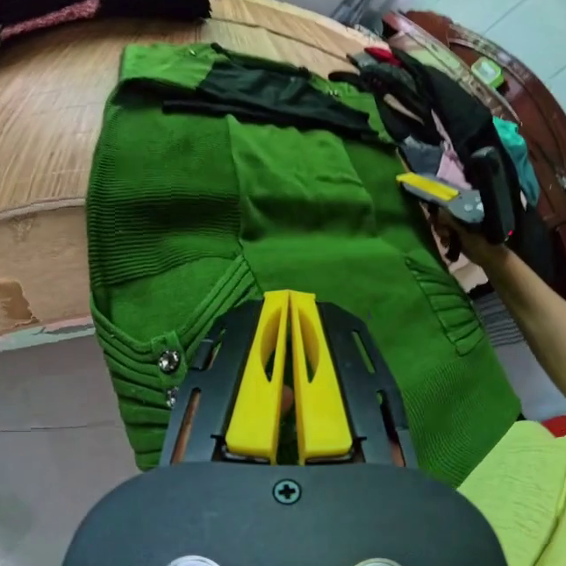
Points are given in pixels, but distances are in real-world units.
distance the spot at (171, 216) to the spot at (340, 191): 23.3 centimetres
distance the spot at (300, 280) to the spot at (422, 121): 79.1 centimetres
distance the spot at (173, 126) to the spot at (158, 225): 15.5 centimetres
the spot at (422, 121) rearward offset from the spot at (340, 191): 29.3 centimetres
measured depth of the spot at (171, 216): 23.8 centimetres
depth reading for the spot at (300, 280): 24.1 centimetres
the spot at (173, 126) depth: 27.3 centimetres
